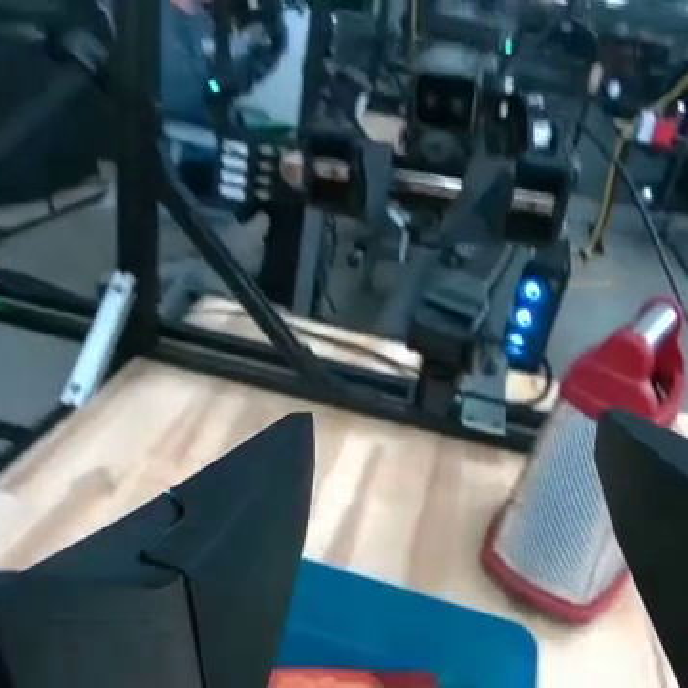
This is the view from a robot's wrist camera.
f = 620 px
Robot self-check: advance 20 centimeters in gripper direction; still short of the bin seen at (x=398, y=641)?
yes
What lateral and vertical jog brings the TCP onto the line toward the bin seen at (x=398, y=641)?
You'd go 2.2 centimeters left and 31.3 centimeters down.
